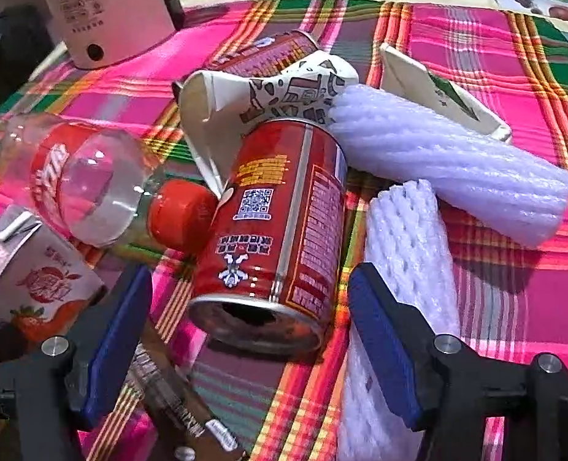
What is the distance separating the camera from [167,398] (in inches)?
5.11

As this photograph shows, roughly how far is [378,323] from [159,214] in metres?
0.09

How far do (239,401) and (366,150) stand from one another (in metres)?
0.12

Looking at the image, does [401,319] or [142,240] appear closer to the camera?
[401,319]

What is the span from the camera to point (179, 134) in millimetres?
239

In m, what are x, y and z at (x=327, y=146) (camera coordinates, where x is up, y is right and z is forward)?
(0.034, 0.018, 0.151)

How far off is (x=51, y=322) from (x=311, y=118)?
0.505ft

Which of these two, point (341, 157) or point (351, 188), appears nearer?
point (341, 157)

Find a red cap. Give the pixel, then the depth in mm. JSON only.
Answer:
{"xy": [181, 214], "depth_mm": 144}

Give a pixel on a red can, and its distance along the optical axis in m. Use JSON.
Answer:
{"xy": [286, 224], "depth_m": 0.125}

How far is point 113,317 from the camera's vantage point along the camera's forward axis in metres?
0.09

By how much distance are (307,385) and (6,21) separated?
106.5 centimetres

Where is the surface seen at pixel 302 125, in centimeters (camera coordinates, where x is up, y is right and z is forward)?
(4.3, 0.8, 15.2)

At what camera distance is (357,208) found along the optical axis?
18.3cm

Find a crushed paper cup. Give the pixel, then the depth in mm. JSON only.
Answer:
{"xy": [255, 101], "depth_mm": 150}

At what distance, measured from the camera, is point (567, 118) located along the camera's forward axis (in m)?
0.20

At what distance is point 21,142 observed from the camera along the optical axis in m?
0.17

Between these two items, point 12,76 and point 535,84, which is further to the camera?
point 12,76

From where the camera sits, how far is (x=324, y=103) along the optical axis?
6.75 inches

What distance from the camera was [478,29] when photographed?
0.27 metres
